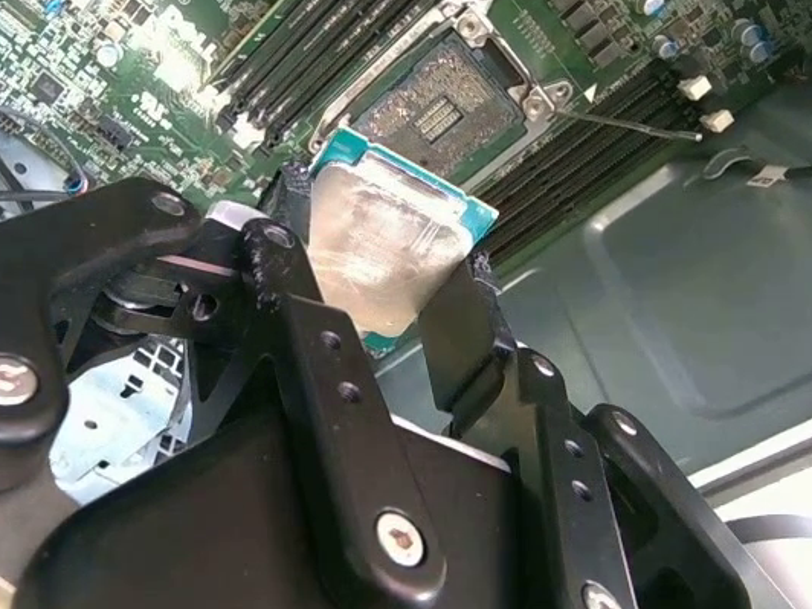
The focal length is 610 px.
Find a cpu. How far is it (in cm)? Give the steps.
Location: (379, 243)
Endpoints: (310, 178), (439, 284)
Apparent size = √((439 - 310)² + (284 - 178)²) = 167 px
Actual size ≈ 4.2 cm
Depth = focal length · actual size / apparent size = 610 · 4.2 / 167 = 15.3 cm
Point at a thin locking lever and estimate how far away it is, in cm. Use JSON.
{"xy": [646, 128], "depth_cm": 26.5}
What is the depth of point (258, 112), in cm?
26.3
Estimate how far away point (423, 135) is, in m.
0.272
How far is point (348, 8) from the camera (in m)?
0.243
